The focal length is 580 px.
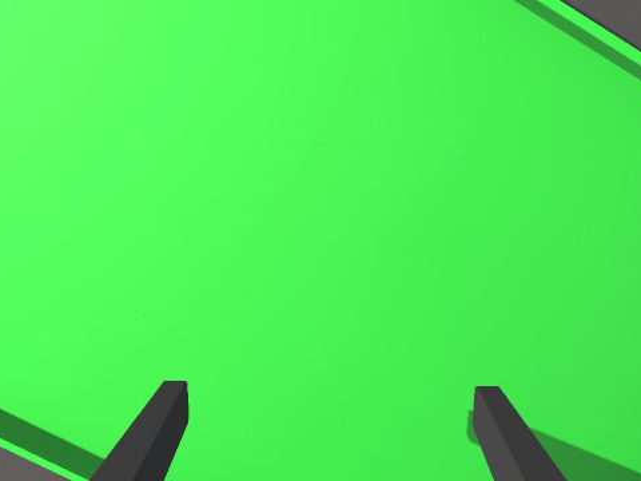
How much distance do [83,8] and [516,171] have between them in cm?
14.0

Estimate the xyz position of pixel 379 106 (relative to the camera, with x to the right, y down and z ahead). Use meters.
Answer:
(0.018, -0.041, 0.179)

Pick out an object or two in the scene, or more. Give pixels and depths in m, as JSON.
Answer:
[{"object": "tray", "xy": [311, 235], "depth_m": 0.190}]

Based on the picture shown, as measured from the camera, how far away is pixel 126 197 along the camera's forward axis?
187 millimetres

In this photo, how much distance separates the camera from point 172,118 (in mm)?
181

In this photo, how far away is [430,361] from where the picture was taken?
20.0 cm

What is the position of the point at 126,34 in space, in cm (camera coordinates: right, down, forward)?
(-5.8, -6.2, 17.4)

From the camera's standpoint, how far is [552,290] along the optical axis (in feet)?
0.63

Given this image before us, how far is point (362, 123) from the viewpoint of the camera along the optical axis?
0.18 m

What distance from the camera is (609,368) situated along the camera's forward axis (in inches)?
7.87

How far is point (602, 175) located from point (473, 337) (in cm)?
6.6

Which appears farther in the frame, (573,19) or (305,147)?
(305,147)

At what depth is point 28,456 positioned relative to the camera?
7.80 inches

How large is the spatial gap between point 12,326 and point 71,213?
4.7 cm

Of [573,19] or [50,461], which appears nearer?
[573,19]

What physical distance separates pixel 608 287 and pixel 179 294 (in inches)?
5.59

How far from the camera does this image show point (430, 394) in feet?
0.67
